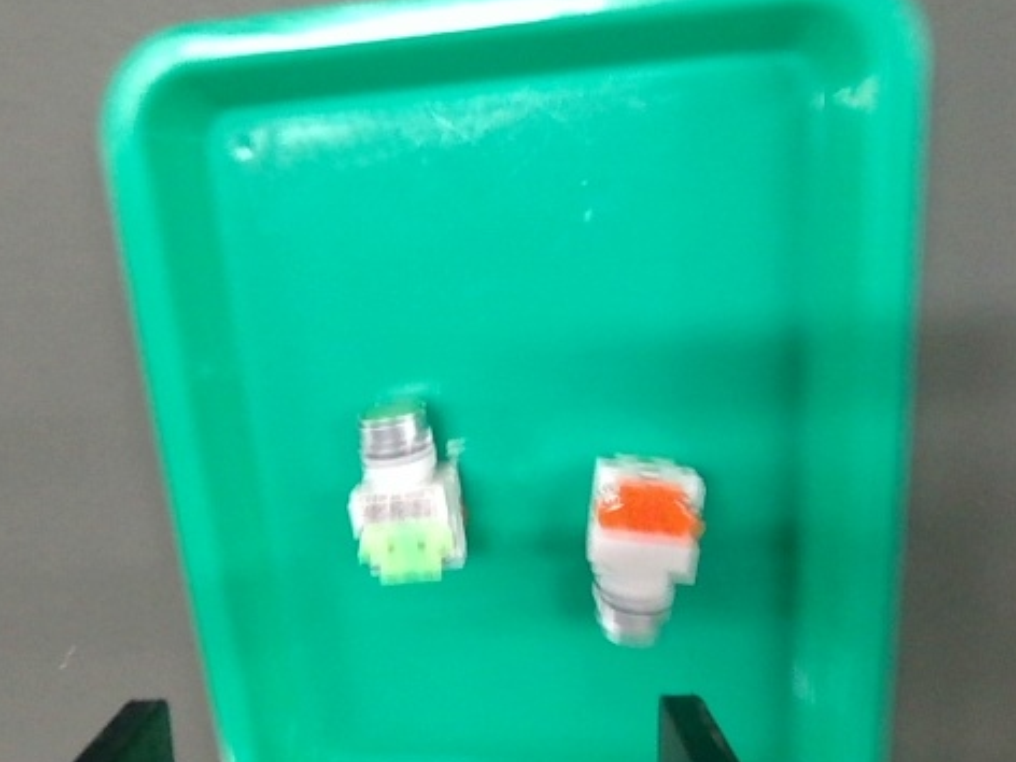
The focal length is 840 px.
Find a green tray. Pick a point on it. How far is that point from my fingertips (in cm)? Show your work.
Where the fingertips would meet: pixel (418, 753), depth ≈ 16.4 cm
Green tray: pixel (597, 212), depth ≈ 29.5 cm
Forward = object depth - fingertip depth = 29.5 - 16.4 = 13.1 cm
Right of the fingertips ≈ 5.5 cm
Down from the fingertips ≈ -14.2 cm
Straight-line distance = √(forward² + right² + down²) = √(13.1² + 5.5² + (-14.2)²) = 20.1 cm
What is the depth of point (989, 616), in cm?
31.8
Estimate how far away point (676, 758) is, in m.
0.135
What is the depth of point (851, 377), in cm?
27.6
